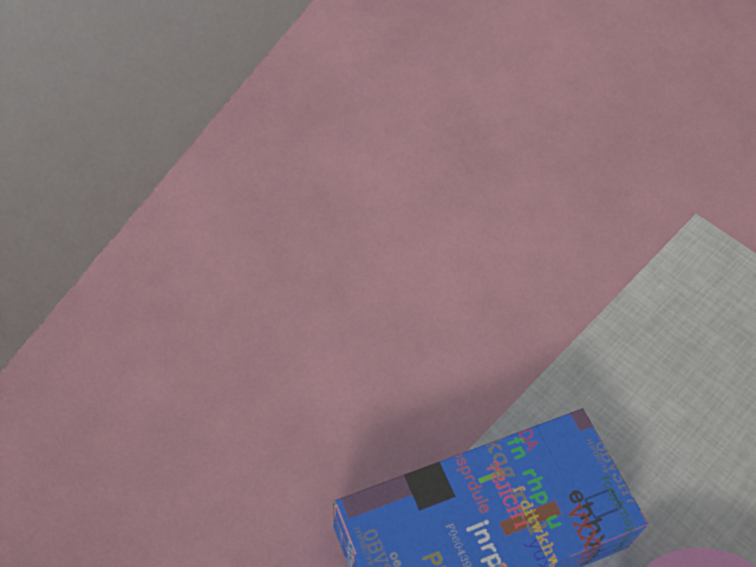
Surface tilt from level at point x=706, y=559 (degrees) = 0
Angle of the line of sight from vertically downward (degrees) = 33
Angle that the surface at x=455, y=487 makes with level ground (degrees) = 0
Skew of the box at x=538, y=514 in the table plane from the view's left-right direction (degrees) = 22
